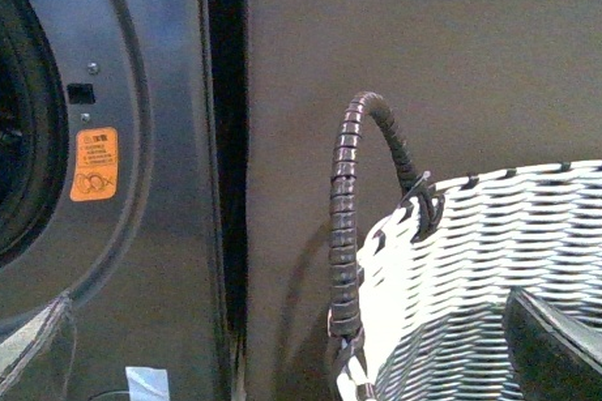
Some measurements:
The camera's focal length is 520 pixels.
the dark looped handle L/R of the fingertips = right
the woven basket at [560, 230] lateral position vs fingertips (mm; positive means right) = 224
the dark looped handle vertical displacement from end effector boresight, wrist camera (mm; use signs: + is down) = 73
the dark looped handle approach depth from the gripper tips (mm) = 72
the woven basket forward separation from the jaw tips along the approach axis (mm) = 228
